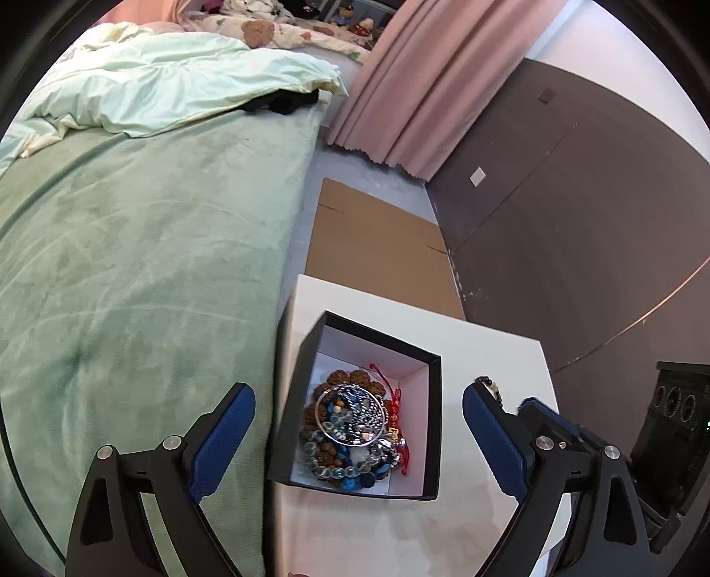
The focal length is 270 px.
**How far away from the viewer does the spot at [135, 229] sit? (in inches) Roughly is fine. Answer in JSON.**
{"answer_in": 8}

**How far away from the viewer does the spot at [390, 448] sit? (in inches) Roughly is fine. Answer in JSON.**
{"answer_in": 7}

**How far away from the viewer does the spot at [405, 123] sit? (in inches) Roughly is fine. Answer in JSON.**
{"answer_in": 49}

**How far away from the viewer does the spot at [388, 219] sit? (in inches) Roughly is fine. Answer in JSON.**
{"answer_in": 49}

